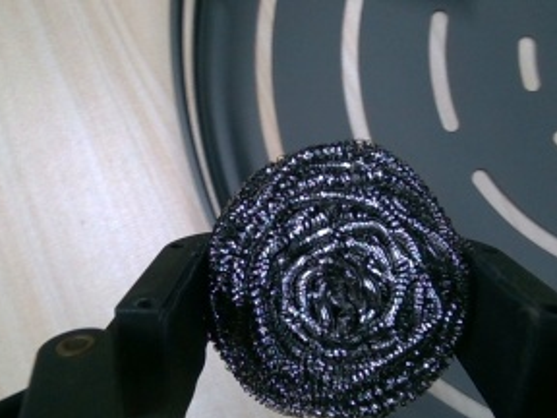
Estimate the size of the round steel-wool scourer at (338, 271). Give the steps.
Physical size ≈ 4.9 cm
Opposite edges: (334, 416), (342, 143)
Size in the image = √((342 - 334)² + (416 - 143)²) = 273 px
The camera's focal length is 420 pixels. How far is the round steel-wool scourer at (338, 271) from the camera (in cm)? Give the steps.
Depth = focal length × physical size / size in the image = 420 × 4.9 / 273 = 7.5 cm
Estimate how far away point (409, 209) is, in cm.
7.2
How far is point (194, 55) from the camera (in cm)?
19.7
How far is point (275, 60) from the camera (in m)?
0.196
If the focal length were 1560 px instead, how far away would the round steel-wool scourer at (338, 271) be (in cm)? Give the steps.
Depth = focal length × physical size / size in the image = 1560 × 4.9 / 273 = 28.0 cm
